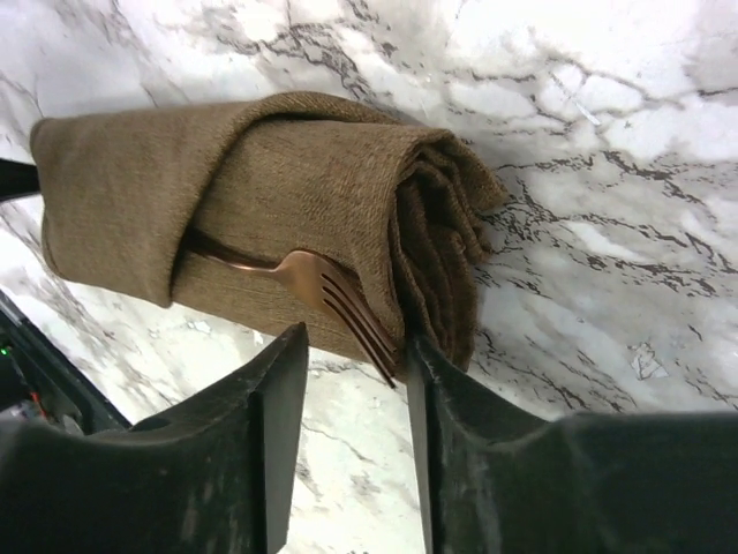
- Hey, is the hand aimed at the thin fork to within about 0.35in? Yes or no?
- no
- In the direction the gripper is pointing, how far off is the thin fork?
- 0.6in
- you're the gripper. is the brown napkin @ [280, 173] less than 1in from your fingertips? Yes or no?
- no
